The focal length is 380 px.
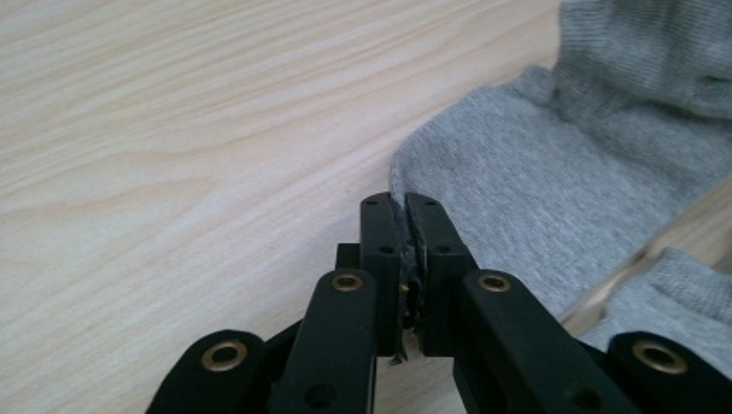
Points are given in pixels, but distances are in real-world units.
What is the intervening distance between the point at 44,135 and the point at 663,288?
0.221m

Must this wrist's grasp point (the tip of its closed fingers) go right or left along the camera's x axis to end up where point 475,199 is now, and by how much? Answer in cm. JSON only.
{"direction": "right", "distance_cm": 2.4}

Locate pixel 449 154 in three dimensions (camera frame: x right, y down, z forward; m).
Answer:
(0.027, -0.017, 0.123)

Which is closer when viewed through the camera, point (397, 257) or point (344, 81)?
point (397, 257)

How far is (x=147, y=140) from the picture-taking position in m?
0.139

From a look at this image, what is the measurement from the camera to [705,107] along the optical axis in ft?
0.393

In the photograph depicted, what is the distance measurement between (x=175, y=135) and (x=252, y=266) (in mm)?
62

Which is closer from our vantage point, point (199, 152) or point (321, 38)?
point (199, 152)

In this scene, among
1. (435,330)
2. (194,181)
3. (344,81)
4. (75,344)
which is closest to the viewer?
(435,330)

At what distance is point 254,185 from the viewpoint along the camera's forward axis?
0.132 meters

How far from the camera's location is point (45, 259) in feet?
0.381

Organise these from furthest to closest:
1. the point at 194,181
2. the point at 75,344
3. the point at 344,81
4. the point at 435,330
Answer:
the point at 344,81 > the point at 194,181 > the point at 75,344 > the point at 435,330

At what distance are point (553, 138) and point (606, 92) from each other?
2.9 cm

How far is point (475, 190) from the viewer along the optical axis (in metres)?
0.117

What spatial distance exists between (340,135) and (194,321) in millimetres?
81

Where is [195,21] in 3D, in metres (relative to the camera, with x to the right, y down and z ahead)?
(-0.078, -0.085, 0.170)

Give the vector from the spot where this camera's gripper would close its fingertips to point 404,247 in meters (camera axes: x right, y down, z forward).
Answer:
(0.000, 0.002, -0.022)

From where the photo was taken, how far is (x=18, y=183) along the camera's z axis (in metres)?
0.128

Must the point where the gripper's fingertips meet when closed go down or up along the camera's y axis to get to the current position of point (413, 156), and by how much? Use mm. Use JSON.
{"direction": "up", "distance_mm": 24}

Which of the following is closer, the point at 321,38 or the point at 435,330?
the point at 435,330

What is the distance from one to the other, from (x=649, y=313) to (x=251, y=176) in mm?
138

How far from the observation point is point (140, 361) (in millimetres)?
104

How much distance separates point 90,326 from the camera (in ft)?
0.354

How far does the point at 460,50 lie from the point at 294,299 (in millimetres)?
131

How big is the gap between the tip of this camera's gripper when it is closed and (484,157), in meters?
0.039

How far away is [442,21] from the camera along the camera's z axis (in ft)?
0.586

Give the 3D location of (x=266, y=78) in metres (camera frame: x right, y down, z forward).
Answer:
(-0.041, -0.054, 0.156)
